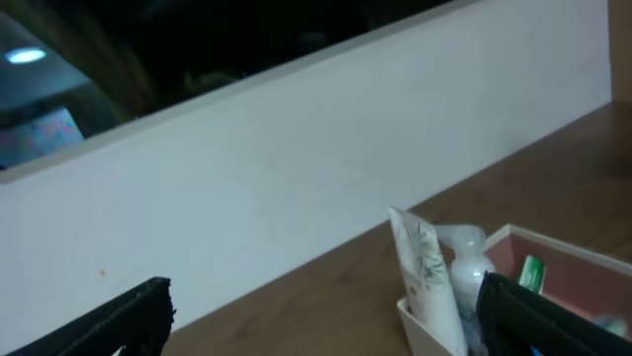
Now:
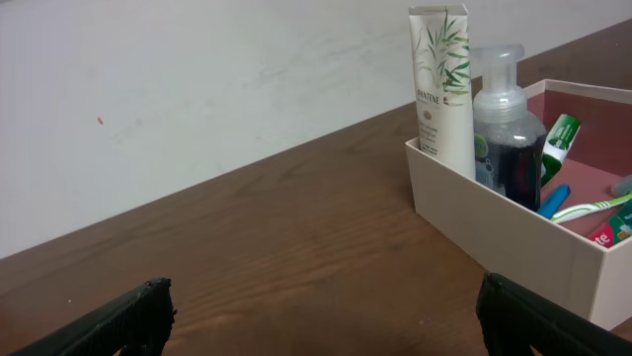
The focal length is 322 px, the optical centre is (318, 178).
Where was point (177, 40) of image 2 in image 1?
[178, 193]
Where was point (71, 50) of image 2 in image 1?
[80, 215]
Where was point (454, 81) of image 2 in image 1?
[433, 275]
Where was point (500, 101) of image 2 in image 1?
[474, 275]
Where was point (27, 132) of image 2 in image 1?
[29, 294]
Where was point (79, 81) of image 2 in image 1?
[85, 240]
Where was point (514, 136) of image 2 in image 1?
hidden
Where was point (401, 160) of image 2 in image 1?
[393, 291]
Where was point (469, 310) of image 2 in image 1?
on the gripper
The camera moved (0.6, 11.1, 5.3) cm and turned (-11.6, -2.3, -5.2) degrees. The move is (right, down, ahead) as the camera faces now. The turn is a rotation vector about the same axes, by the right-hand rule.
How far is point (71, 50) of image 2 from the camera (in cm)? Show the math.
In image 1: (80, 215)
Lens distortion: small
Corrected for the turn = (80, 215) rotated by (11.6, 2.3, 5.2) degrees = (99, 129)
Disparity in y = 129 − 50 = 79 px
Pixels from centre = 129 − 178 = -49 px
Depth = (focal length × move down − pixels from centre × move ahead) ÷ disparity = (322 × 11.1 − (-49) × 5.3) ÷ 79 = (3574.2 − (-259.7)) ÷ 79 = 3833.9 ÷ 79 = 48.5 cm
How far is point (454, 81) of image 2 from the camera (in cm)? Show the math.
In image 1: (433, 275)
Lens distortion: small
Corrected for the turn = (433, 275) rotated by (11.6, 2.3, 5.2) degrees = (436, 218)
Disparity in y = 218 − 81 = 137 px
Pixels from centre = 218 − 178 = 40 px
Depth = (focal length × move down − pixels from centre × move ahead) ÷ disparity = (322 × 11.1 − 40 × 5.3) ÷ 137 = (3574.2 − 212) ÷ 137 = 3362.2 ÷ 137 = 24.5 cm
